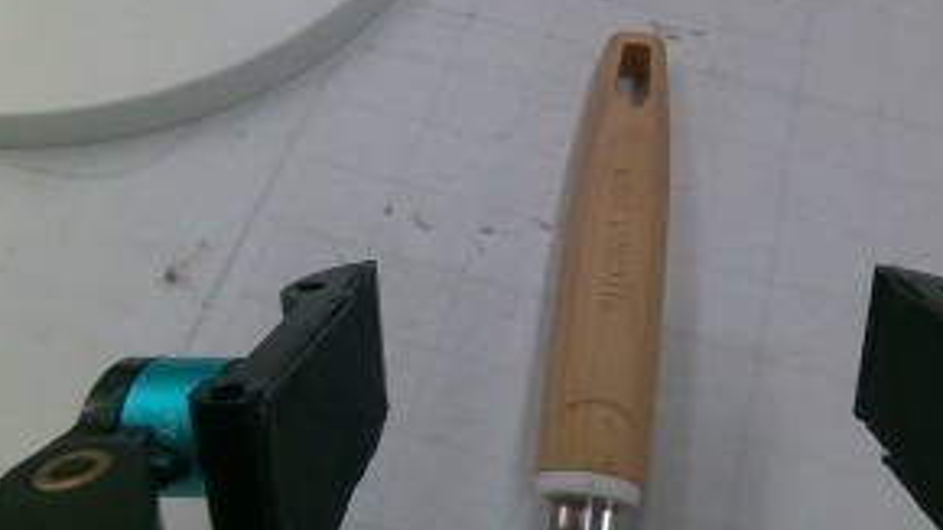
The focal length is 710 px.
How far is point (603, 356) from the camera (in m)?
0.142
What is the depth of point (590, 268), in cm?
15.1
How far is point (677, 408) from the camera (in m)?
0.158
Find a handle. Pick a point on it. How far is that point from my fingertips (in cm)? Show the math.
Where the fingertips would meet: at (613, 319), depth ≈ 11.4 cm
Handle: at (606, 307), depth ≈ 14.6 cm
Forward = object depth − fingertip depth = 14.6 − 11.4 = 3.2 cm
Right of the fingertips ≈ 0.1 cm
Down from the fingertips ≈ 0.0 cm
Straight-line distance = √(forward² + right² + down²) = √(3.2² + 0.1² + 0.0²) = 3.2 cm
